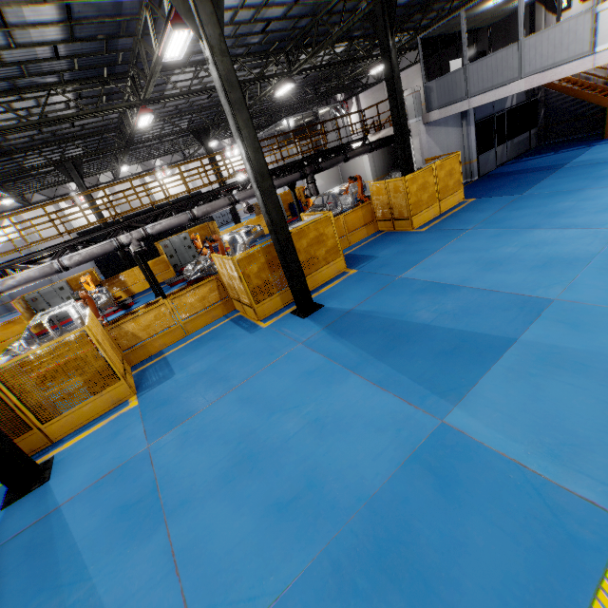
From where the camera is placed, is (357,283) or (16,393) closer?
(16,393)

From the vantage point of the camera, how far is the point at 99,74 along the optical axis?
11.4m

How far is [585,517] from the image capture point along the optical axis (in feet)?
10.4

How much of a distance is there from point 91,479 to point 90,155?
18.8 m

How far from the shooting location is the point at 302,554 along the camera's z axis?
367cm

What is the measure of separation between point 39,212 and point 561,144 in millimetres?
41655

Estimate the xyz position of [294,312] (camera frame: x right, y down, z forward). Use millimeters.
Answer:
(-286, 256, 9625)

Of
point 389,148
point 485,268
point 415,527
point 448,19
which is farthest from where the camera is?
point 389,148

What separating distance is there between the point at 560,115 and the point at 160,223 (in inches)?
992

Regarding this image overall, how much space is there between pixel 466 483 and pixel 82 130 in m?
22.4

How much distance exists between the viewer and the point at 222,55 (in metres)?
6.71

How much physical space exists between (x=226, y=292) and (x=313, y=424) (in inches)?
277

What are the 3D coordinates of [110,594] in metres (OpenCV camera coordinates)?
(-2.51, 3.77, 3.95)

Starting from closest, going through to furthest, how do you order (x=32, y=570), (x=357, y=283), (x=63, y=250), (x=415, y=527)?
1. (x=415, y=527)
2. (x=32, y=570)
3. (x=357, y=283)
4. (x=63, y=250)

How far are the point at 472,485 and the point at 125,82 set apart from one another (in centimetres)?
1746

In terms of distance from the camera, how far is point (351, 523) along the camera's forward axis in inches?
149

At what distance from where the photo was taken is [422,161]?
51.0 ft

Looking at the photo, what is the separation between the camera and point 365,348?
6.88m

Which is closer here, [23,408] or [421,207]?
[23,408]

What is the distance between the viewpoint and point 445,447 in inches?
168

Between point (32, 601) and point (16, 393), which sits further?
point (16, 393)

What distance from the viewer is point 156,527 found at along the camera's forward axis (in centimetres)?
458

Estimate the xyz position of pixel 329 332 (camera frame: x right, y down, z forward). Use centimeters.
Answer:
(66, 76, 793)
